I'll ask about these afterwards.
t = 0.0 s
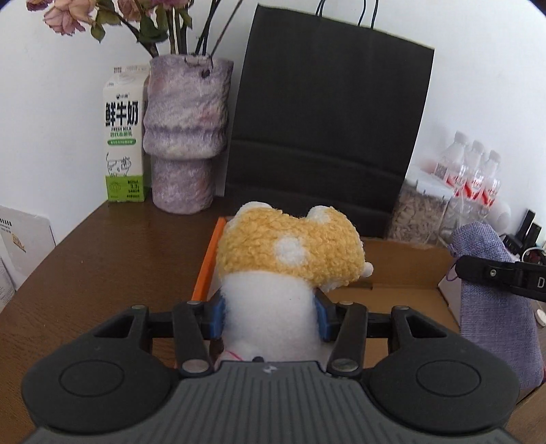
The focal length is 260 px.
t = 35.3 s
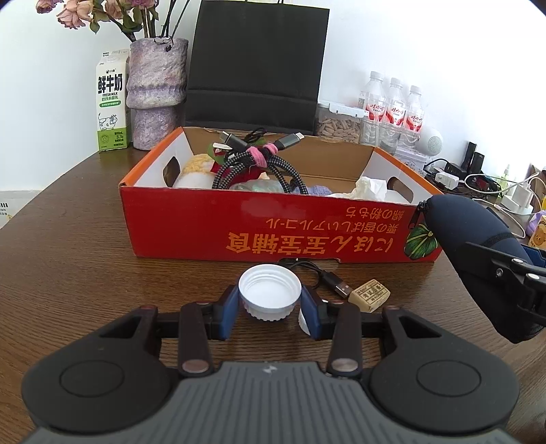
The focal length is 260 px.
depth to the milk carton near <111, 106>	0.427 m
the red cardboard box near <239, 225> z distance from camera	0.198 m
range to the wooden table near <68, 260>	0.189 m
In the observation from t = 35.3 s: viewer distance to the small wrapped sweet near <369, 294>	0.188 m
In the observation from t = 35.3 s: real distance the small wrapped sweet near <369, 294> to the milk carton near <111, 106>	0.581 m
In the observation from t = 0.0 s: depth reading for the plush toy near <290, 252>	0.133 m
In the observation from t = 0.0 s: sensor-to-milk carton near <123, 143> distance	0.343 m
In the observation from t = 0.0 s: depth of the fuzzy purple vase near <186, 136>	0.316 m
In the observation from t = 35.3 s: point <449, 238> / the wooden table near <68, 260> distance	0.328 m
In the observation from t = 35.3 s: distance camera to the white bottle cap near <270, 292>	0.149 m
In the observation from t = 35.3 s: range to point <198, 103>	0.440 m
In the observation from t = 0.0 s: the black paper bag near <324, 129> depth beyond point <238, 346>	0.209 m
